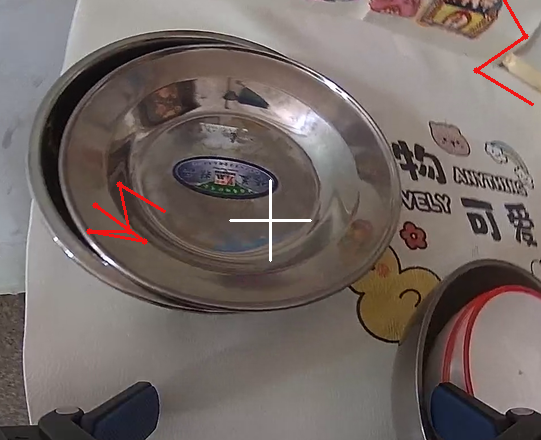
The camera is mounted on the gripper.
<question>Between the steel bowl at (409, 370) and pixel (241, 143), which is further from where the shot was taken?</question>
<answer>pixel (241, 143)</answer>
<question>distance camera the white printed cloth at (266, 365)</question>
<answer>0.175 m</answer>
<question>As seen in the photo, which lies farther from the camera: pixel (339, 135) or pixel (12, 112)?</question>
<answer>pixel (12, 112)</answer>
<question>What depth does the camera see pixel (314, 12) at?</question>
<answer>0.337 m</answer>
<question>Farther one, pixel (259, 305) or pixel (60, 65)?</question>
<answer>pixel (60, 65)</answer>
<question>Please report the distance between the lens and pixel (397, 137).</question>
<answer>0.284 m</answer>
